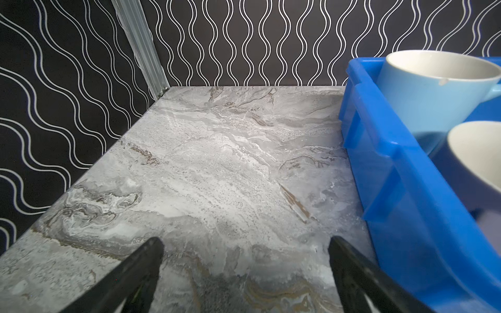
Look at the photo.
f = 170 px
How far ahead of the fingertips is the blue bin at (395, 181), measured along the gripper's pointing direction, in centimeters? 3.7
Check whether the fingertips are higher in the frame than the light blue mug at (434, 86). no
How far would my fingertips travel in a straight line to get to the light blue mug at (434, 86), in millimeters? 193
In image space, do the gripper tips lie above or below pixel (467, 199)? below
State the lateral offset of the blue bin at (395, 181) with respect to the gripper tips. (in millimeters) 107 right
